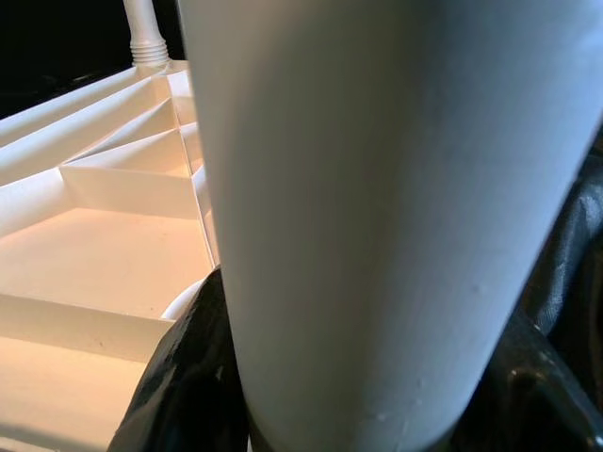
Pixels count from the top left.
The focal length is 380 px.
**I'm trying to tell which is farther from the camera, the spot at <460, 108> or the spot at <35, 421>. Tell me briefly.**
My answer is the spot at <35, 421>.

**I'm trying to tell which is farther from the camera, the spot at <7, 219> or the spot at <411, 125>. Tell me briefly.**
My answer is the spot at <7, 219>.

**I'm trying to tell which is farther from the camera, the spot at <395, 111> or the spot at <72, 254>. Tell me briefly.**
My answer is the spot at <72, 254>.

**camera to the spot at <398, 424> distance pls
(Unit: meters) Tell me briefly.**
0.054 metres from the camera.

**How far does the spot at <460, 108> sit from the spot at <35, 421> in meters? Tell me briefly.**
About 0.169 metres, straight-line.

